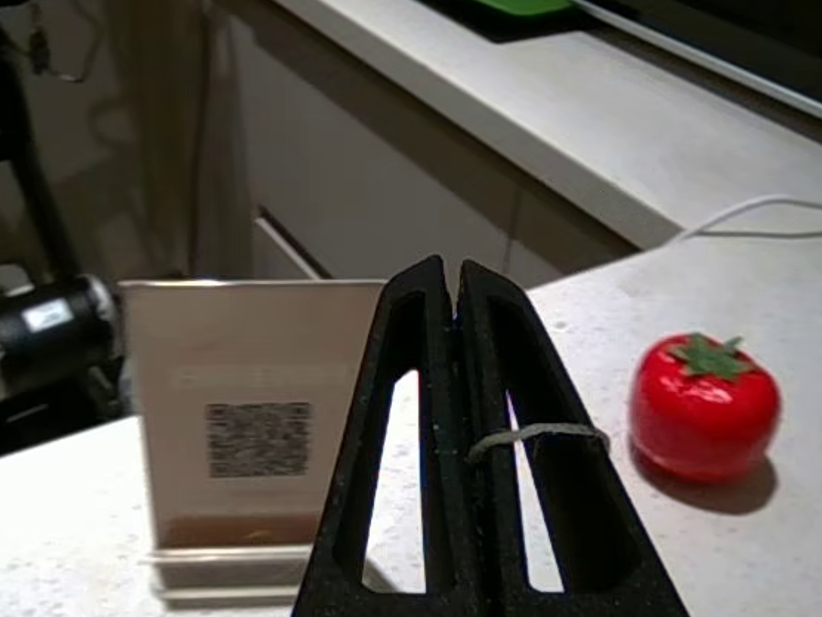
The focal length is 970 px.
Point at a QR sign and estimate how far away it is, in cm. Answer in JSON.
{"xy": [253, 431], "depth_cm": 40.9}
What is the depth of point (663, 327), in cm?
62.3
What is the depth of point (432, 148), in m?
1.016
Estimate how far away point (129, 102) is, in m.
1.709
